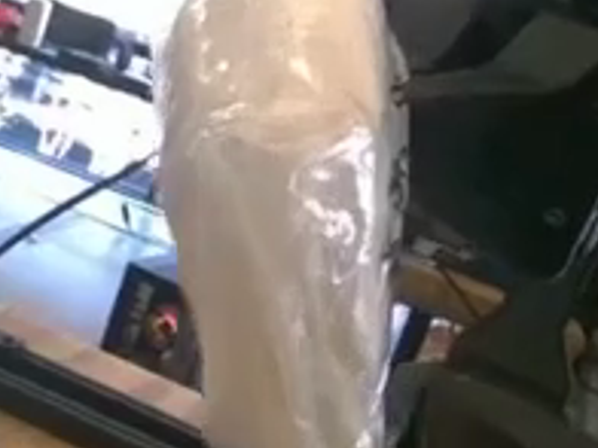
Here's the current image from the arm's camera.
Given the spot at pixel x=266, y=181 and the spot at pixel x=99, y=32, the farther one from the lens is the spot at pixel x=99, y=32.
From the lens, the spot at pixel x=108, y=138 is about 15.2 ft away.
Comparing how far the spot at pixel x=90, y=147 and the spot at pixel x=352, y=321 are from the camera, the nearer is the spot at pixel x=352, y=321.
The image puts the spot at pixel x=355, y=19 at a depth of 0.4 ft.
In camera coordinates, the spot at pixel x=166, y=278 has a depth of 8.2 ft.
